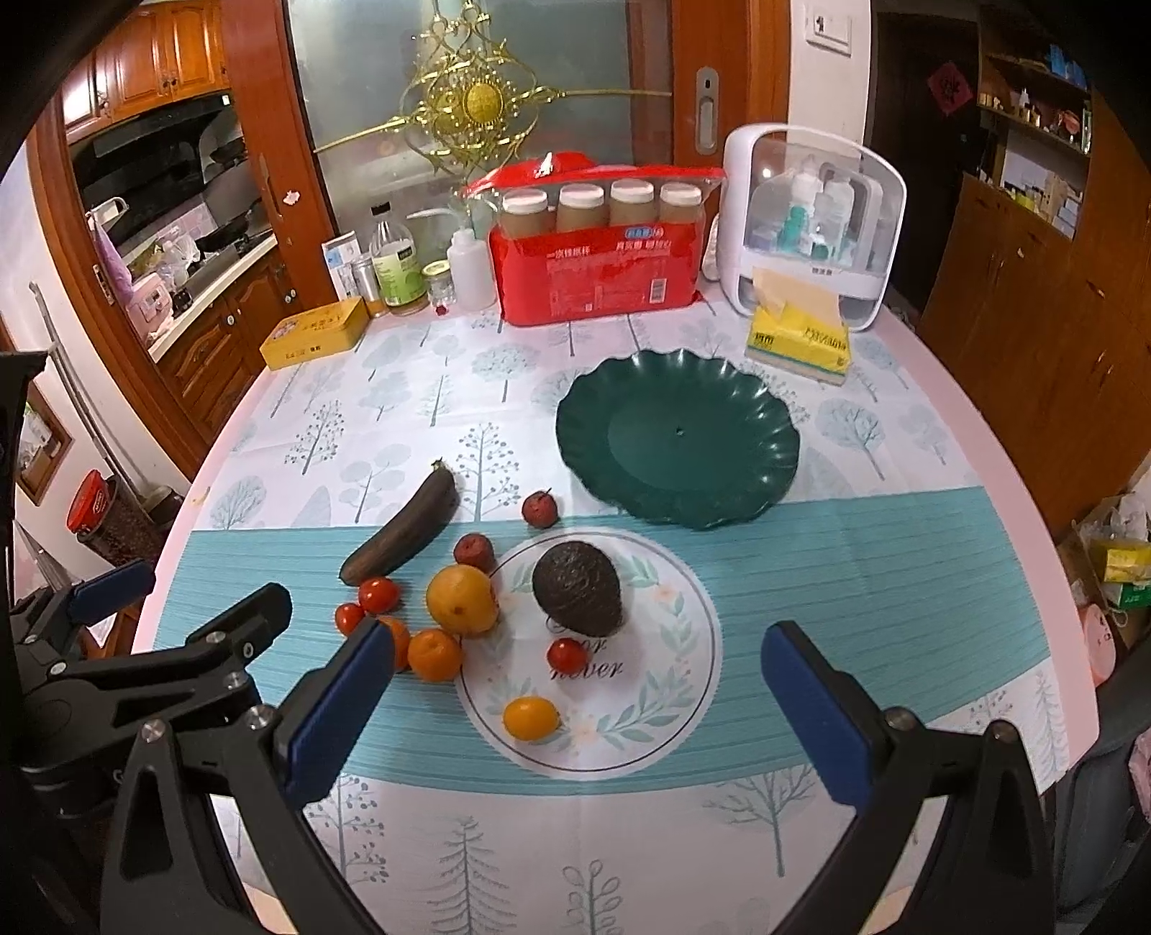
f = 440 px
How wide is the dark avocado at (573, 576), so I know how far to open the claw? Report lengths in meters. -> Approximately 0.059 m.
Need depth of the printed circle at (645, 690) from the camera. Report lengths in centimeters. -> Approximately 28.7 cm.
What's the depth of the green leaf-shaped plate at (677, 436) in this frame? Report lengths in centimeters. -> Approximately 42.2 cm.
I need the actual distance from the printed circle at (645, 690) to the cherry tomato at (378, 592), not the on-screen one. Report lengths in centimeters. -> Approximately 21.6 cm.
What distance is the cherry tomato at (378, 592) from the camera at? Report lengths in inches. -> Approximately 12.5 in.
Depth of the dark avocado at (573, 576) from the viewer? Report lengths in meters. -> Approximately 0.287 m.
